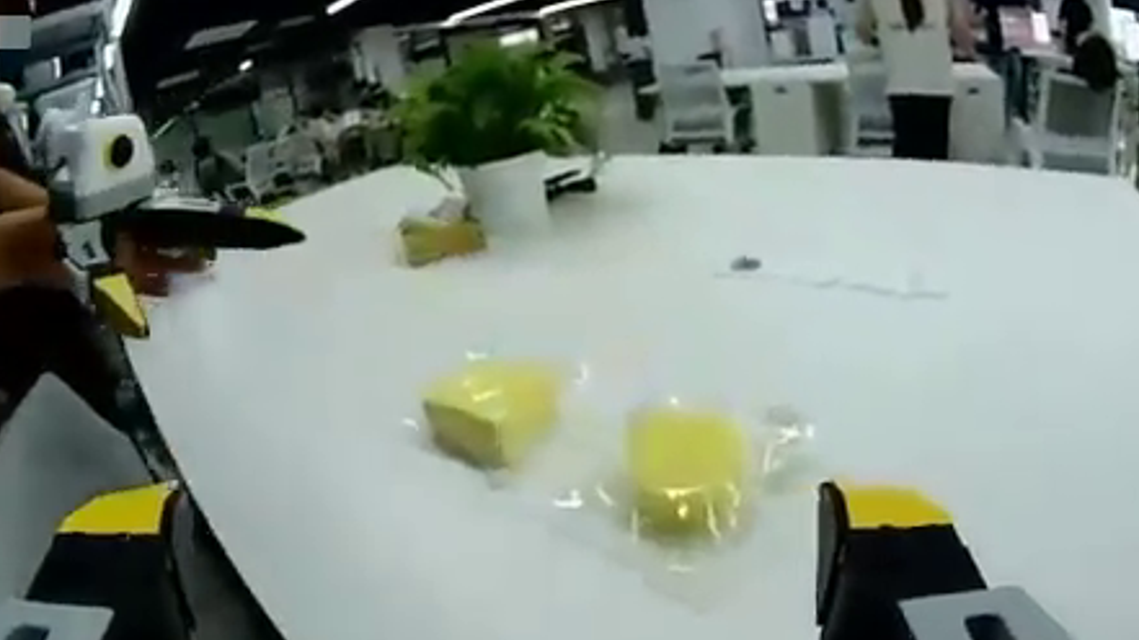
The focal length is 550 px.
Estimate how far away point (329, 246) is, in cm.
112.5
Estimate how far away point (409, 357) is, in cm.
57.7
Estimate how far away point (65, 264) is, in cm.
29.3
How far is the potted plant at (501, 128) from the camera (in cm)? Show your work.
Actual size: about 26.0 cm
Endpoints: (458, 177), (562, 62)
Size in the image = sqrt((562 - 458)^2 + (177 - 62)^2) = 155 px
Distance from the camera = focal length * actual size / size in the image = 550 * 26.0 / 155 = 92.3 cm
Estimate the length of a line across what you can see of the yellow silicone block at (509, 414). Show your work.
Actual size: about 10.0 cm
Endpoints: (427, 414), (556, 414)
Size in the image = 556 - 427 = 129 px
